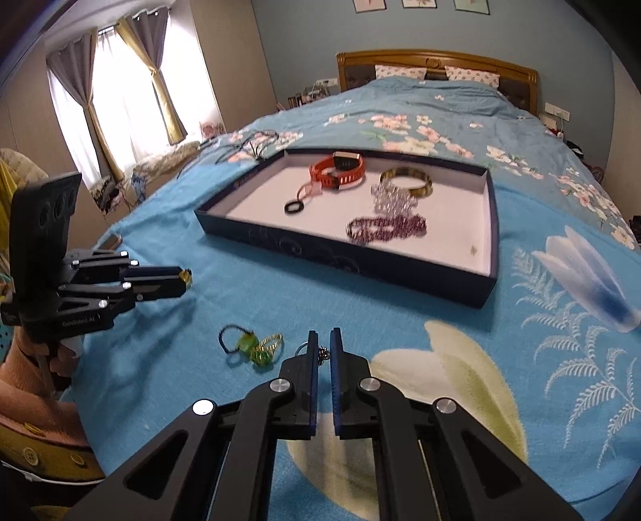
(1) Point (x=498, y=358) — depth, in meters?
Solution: 0.117 m
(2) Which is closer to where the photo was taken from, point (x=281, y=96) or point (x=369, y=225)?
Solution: point (x=369, y=225)
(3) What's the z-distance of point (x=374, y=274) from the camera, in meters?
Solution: 0.173 m
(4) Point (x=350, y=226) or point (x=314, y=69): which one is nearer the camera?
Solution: point (x=350, y=226)
